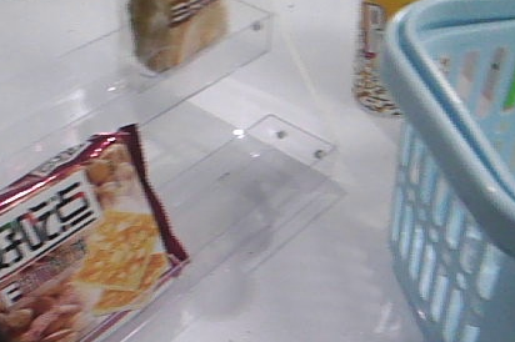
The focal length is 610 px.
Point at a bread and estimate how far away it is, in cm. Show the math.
Location: (180, 19)
Edges: (131, 26), (226, 26)
Size in pixels = 226 - 131 = 95 px
True size ≈ 7.4 cm
Depth = focal length × true size / size in pixels = 610 × 7.4 / 95 = 47.5 cm
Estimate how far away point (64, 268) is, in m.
0.386
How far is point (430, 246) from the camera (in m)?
0.389
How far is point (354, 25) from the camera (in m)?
0.741
